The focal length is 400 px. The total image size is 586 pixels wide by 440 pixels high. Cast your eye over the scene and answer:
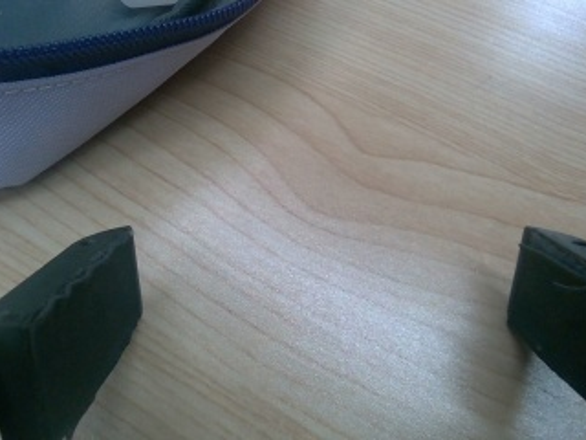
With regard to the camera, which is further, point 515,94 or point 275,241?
point 515,94

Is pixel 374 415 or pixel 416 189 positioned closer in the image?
pixel 374 415

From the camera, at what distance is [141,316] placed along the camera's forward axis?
9.8 cm

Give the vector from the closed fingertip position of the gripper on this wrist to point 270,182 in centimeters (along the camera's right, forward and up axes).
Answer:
(-1.4, 0.2, 1.9)

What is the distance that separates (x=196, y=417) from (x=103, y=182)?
70 millimetres

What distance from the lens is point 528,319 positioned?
3.25 inches

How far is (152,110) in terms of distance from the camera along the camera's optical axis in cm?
12.6

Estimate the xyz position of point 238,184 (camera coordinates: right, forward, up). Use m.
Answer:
(-0.016, 0.114, 0.010)

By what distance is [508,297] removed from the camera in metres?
0.099

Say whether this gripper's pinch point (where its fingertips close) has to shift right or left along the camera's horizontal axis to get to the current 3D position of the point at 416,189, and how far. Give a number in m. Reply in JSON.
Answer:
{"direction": "right", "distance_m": 0.028}

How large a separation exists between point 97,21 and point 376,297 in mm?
125

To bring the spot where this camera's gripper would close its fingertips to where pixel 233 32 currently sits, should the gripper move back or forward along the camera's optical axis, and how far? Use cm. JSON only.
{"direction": "forward", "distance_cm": 3.1}

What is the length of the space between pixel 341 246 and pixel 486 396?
4.8cm

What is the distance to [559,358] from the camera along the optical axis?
0.253 ft

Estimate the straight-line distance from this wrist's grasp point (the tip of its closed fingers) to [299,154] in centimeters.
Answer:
2.9

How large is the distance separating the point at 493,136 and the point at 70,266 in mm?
119

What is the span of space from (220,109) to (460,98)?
0.256ft

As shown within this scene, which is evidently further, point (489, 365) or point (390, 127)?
point (390, 127)

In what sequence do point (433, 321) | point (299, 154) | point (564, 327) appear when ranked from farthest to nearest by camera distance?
1. point (299, 154)
2. point (433, 321)
3. point (564, 327)

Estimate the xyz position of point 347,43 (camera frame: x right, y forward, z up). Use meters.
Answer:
(0.019, 0.141, 0.063)

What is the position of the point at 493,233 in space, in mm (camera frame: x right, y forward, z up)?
(54, 107, -4)

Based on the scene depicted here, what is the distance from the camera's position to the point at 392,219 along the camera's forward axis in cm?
10.9

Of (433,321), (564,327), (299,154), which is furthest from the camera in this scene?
(299,154)

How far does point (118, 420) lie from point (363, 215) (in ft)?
0.253

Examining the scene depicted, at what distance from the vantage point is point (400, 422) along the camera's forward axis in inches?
3.41

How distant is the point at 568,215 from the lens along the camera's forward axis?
0.110m

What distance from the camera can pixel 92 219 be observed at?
109mm
